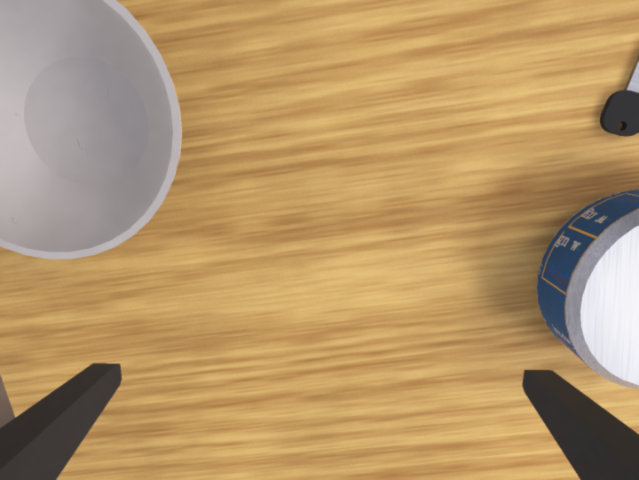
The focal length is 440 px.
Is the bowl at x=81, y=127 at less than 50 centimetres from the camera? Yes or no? Yes.
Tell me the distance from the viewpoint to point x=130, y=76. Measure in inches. 7.5 inches.
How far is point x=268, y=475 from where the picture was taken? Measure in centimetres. 24.5 centimetres.
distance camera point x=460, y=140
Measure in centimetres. 19.9 centimetres.
